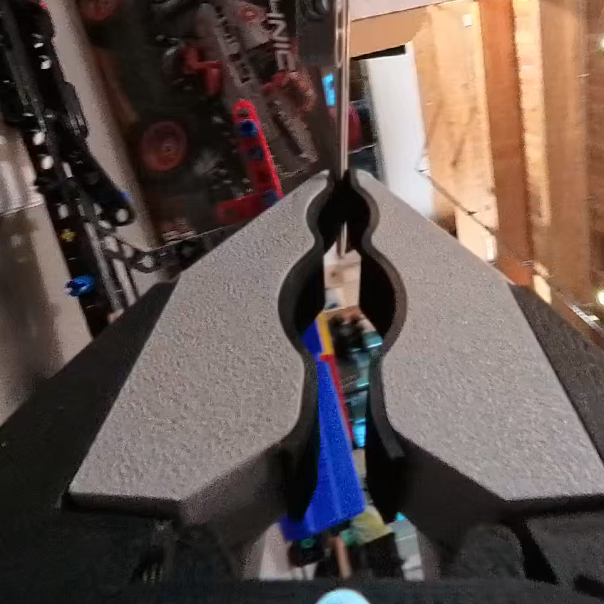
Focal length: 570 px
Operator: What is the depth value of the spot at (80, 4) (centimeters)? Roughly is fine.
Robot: approximately 34 cm
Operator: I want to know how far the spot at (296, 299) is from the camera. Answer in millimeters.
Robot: approximately 99 mm
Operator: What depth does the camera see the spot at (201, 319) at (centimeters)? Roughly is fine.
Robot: approximately 9 cm
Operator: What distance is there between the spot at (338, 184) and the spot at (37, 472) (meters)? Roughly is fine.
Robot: approximately 0.08 m
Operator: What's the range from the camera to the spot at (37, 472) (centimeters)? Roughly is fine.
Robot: approximately 7 cm
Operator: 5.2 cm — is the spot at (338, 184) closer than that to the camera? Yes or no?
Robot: no
